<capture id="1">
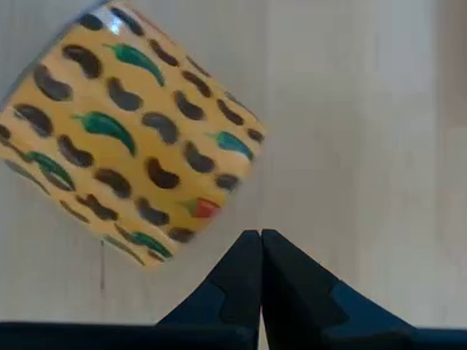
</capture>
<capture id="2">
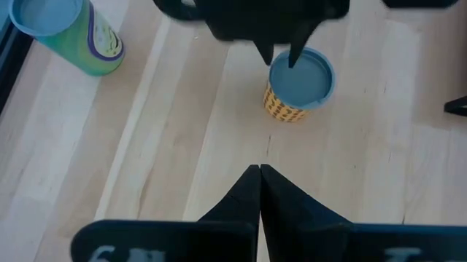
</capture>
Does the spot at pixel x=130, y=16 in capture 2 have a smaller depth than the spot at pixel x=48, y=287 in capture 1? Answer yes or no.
no
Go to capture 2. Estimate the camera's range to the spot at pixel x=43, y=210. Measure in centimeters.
~25.8 centimeters
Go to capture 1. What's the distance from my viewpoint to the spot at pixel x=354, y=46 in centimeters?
~19.2 centimeters
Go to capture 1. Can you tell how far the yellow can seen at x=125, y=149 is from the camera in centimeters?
~9.6 centimeters
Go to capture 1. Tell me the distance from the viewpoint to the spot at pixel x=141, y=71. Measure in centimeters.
~9.8 centimeters
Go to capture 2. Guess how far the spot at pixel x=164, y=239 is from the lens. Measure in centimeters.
~3.5 centimeters
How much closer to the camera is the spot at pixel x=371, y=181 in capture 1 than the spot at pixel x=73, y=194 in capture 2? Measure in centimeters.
7.1 centimeters
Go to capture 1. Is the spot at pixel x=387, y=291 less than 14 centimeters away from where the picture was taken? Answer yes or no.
no
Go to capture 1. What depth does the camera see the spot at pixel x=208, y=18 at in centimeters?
~17.0 centimeters
